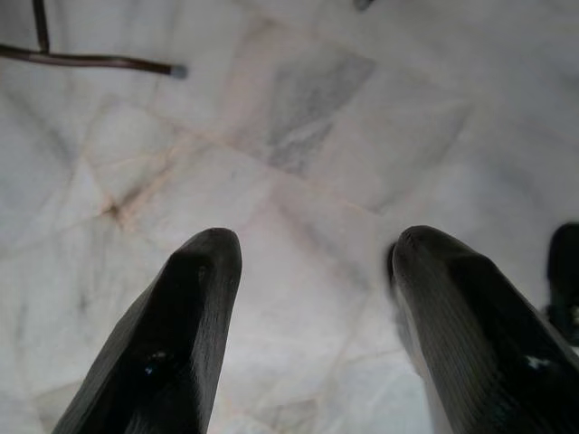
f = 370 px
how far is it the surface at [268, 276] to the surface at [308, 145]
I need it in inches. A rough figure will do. about 10 inches
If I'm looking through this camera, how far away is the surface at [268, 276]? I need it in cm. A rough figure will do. about 71 centimetres
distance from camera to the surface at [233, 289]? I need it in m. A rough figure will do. about 0.09 metres
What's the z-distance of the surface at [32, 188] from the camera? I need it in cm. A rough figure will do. about 84 centimetres
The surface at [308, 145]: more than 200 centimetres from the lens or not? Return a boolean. false
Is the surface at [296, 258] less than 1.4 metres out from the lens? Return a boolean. true
